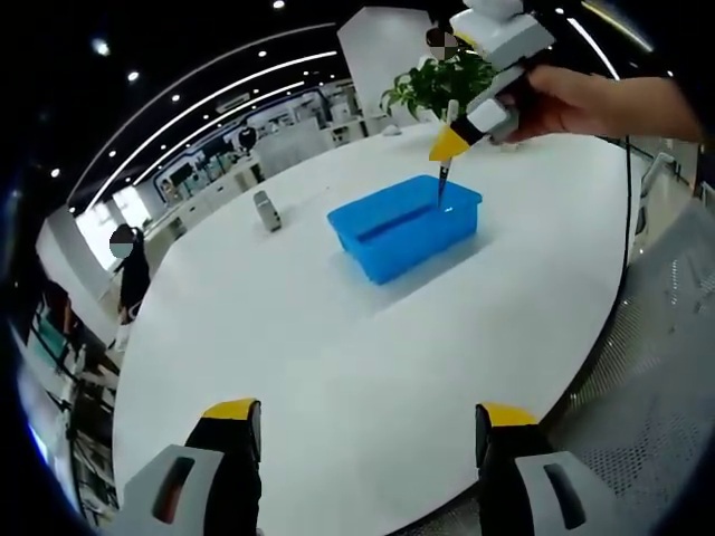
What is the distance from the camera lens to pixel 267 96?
2857 mm

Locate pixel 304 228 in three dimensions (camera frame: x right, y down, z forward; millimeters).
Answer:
(-122, -111, 417)

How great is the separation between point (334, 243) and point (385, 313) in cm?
16.2

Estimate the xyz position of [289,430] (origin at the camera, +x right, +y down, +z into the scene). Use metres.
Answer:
(-0.069, 0.123, 0.169)

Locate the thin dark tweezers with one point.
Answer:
(441,184)

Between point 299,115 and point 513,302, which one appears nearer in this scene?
point 513,302

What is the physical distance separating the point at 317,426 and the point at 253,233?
454 millimetres

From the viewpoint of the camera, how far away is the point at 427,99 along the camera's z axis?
0.507 metres

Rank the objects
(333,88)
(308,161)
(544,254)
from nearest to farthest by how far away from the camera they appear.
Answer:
(544,254)
(308,161)
(333,88)

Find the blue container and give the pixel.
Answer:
[402, 228]

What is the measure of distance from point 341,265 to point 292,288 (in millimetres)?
73

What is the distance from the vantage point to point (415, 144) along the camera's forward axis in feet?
2.263

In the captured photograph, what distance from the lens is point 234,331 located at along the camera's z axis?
27.4cm

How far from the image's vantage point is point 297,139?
1277mm

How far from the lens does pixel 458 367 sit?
175mm

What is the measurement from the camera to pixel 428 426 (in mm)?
149

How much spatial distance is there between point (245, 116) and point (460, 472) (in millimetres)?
4788

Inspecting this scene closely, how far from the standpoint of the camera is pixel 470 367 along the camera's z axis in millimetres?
172

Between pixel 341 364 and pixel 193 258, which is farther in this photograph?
pixel 193 258
